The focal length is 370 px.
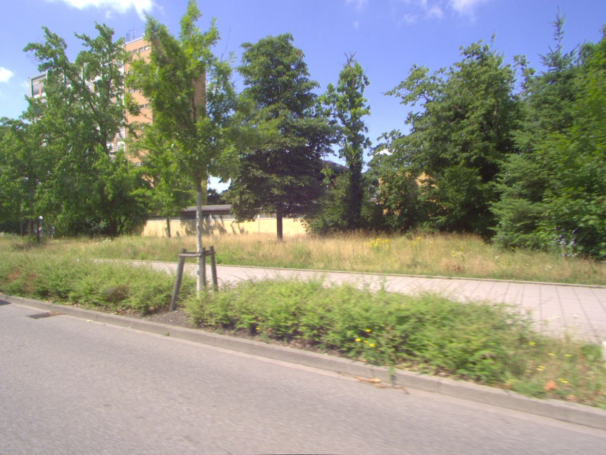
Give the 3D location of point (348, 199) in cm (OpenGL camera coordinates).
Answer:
(285, 170, -2335)

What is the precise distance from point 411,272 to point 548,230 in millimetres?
4874

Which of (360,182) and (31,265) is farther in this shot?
(360,182)

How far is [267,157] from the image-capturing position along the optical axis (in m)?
21.5

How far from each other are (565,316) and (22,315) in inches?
383

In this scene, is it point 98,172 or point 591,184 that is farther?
point 98,172

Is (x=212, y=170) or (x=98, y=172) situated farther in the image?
(x=98, y=172)

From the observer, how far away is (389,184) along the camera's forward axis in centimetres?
2369

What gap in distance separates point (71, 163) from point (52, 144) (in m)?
1.69

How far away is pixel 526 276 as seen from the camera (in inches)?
358

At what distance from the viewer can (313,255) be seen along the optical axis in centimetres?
1460

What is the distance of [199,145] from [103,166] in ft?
67.1

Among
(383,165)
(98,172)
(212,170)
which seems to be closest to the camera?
(212,170)

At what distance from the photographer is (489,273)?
9612 mm

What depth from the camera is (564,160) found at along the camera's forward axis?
10536 millimetres

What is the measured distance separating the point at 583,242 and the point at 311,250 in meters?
8.83

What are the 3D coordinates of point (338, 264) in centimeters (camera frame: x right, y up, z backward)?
(113, -116, -1199)

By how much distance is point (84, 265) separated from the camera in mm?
8450

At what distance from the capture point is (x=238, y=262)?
45.8 ft

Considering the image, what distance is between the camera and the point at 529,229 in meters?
12.9

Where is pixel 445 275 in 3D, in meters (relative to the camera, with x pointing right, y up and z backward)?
(3.80, -1.23, -10.01)

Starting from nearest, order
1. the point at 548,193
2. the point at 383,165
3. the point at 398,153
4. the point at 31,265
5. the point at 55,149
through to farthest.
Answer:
the point at 31,265
the point at 548,193
the point at 398,153
the point at 383,165
the point at 55,149

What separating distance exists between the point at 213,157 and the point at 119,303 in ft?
11.3
